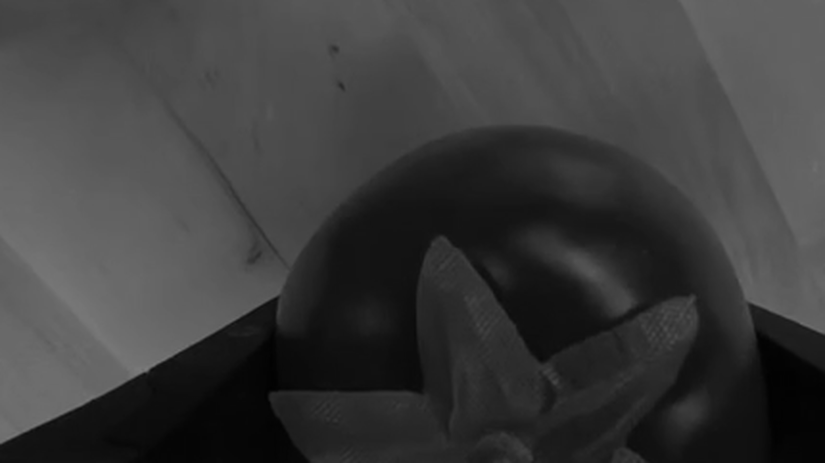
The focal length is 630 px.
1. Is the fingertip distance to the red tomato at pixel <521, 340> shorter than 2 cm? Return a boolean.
False
